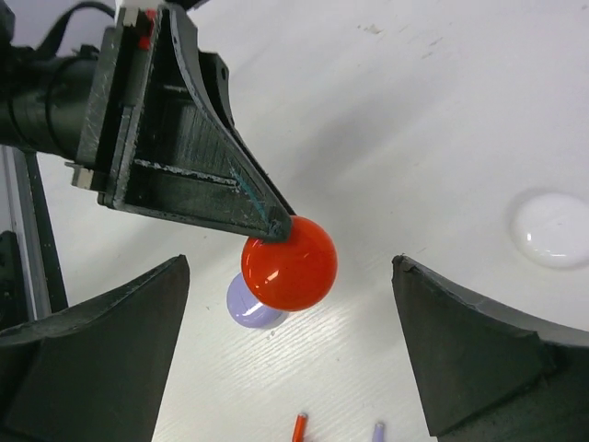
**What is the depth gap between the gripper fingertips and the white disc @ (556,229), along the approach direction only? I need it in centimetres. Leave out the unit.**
5.6

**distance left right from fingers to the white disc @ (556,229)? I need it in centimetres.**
16.8 right

